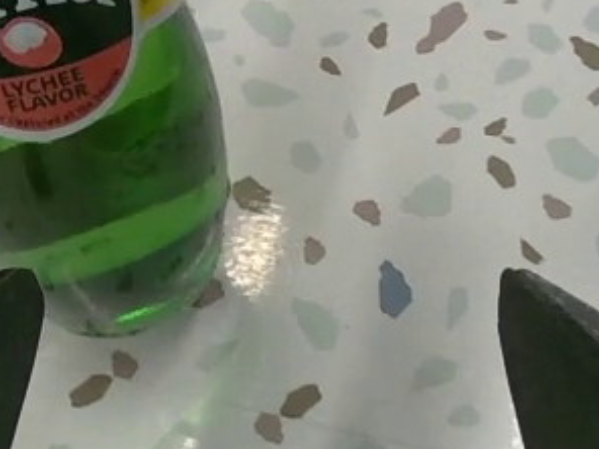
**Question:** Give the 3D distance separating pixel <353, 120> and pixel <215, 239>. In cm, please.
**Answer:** 10.6

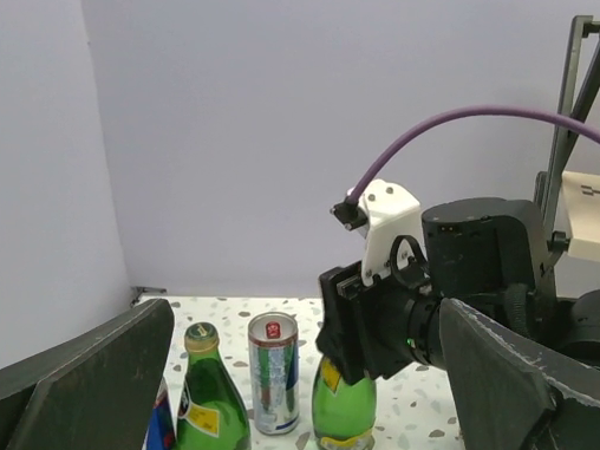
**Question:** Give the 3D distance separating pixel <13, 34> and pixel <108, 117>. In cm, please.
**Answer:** 20.2

